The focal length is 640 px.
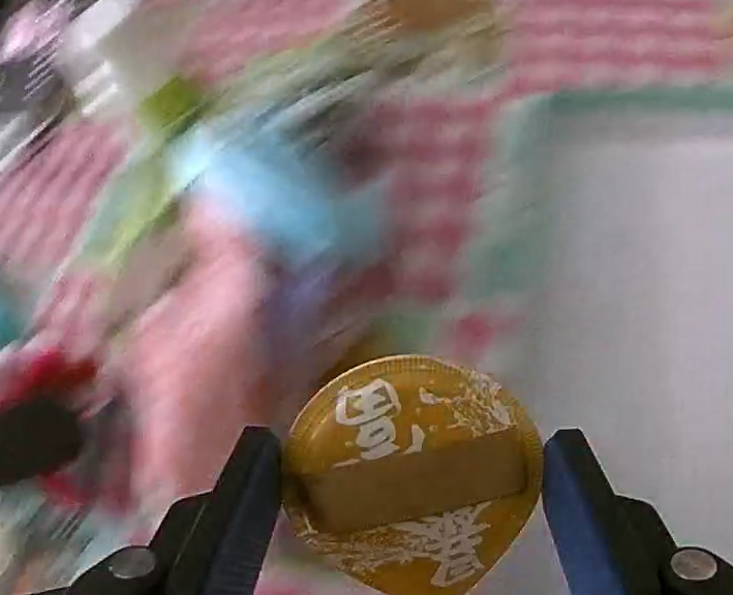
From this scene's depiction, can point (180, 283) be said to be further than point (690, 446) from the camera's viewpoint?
Yes

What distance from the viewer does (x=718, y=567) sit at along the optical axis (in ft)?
0.231

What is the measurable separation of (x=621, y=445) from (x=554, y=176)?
131 mm

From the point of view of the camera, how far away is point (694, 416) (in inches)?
8.20

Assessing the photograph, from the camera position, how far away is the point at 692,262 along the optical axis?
239 mm

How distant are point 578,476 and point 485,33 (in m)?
0.320

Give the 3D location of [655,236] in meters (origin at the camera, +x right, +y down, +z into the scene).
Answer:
(0.124, -0.026, 0.251)

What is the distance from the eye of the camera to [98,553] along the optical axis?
26.2 centimetres

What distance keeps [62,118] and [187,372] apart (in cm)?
35.2

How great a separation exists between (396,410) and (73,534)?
9.38 inches

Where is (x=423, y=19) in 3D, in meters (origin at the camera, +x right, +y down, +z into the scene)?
(0.035, -0.178, 0.377)

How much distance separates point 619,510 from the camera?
0.087 metres

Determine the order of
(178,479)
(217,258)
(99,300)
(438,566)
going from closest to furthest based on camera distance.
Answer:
(438,566), (178,479), (217,258), (99,300)

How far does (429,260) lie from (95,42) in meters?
0.213

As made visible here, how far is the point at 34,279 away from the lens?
1.213ft

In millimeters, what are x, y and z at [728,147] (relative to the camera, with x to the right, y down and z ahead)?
(171, -71, 260)

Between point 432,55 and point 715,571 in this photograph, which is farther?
point 432,55

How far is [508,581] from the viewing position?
0.665 ft

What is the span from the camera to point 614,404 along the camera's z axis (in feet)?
0.728

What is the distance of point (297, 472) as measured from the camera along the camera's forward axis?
11.4cm

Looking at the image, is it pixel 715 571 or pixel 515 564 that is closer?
pixel 715 571

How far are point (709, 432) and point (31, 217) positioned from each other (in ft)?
1.395

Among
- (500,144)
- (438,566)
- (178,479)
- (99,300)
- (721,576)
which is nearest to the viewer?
(721,576)
